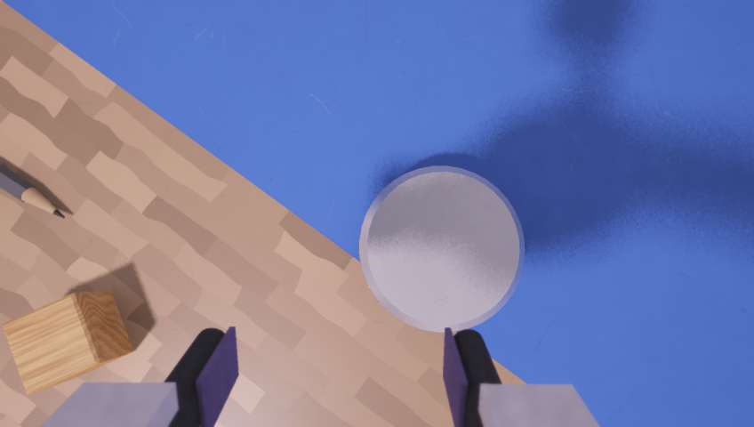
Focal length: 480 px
the cube forward separation from the gripper tips along the gripper's pointing direction (mm) = 85
the can observed depth (mm) = 242
the spot at pixel (663, 387) in-plane fingertip correction (mm) = right: 171; down: 90
hand-frame displacement to the spot at pixel (706, 159) (mm) = right: 207; up: 31; forward: 163
lateral correction for the can = right
the cube L/R of the jaws = left
the spot at pixel (10, 217) fingertip range (mm) = 244
